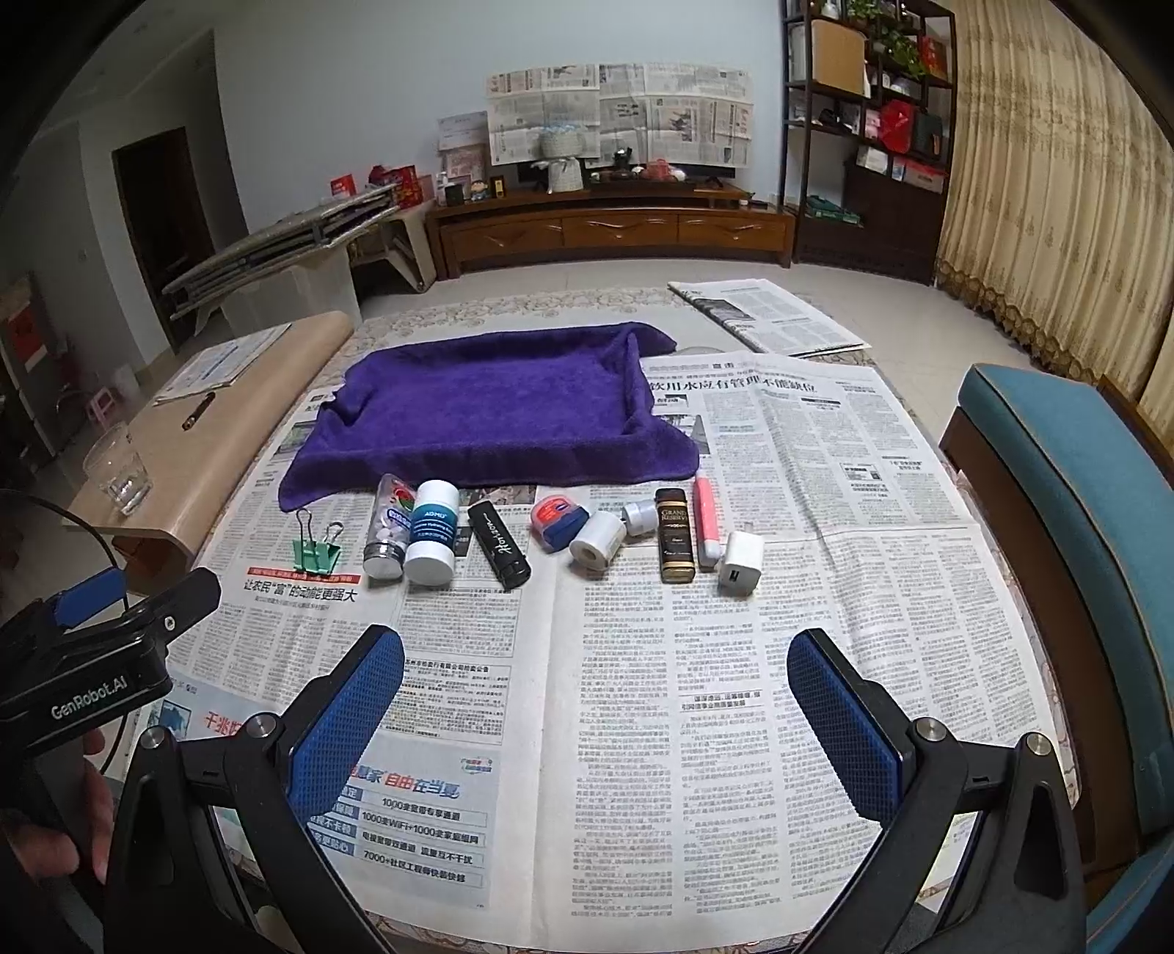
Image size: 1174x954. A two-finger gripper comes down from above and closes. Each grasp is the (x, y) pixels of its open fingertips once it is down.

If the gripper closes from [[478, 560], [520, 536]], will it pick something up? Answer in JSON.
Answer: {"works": true}

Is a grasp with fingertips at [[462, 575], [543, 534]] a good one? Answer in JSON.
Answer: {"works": false, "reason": "blocked"}

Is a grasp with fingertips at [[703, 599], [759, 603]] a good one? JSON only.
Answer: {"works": false, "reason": "slips"}

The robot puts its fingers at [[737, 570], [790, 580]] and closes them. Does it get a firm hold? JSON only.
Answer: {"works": false, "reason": "finger_hits_object"}

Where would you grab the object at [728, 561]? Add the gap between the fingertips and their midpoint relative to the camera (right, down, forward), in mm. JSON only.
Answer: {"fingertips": [[734, 613], [743, 526]], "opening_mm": 74, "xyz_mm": [98, 45, 295]}

